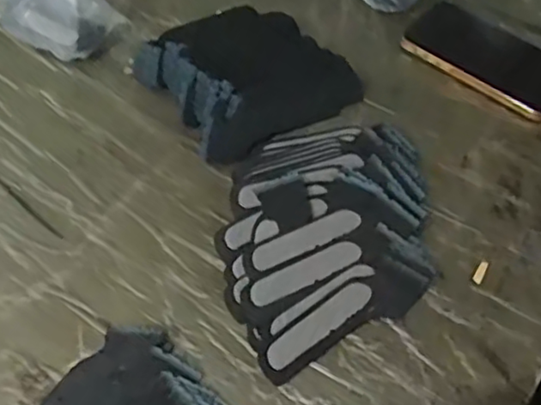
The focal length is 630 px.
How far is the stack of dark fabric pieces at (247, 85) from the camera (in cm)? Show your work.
Opposite edges: (132, 65), (362, 98)
True size ≈ 19.9 cm
Size in pixels = sqrt((362 - 132)^2 + (98 - 65)^2) = 232 px
Depth = focal length * true size / size in pixels = 630 * 19.9 / 232 = 54.0 cm
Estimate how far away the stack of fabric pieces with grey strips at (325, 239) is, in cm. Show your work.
Opposite edges: (279, 135), (279, 385)
True size ≈ 17.8 cm
Size in pixels = 385 - 135 = 250 px
Depth = focal length * true size / size in pixels = 630 * 17.8 / 250 = 44.9 cm
